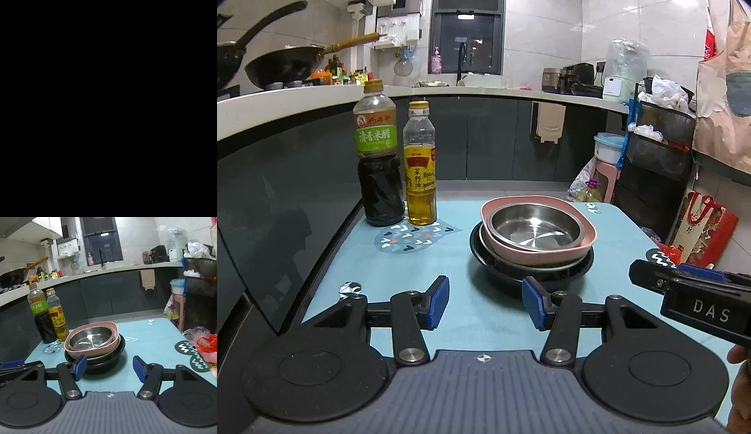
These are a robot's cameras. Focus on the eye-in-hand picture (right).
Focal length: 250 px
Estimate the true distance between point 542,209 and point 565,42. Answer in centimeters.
225.1 cm
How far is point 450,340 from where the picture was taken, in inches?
9.5 in
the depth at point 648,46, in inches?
38.2 in
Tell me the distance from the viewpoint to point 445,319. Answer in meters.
0.267 m
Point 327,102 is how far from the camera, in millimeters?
420 mm
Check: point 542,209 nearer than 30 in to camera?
yes
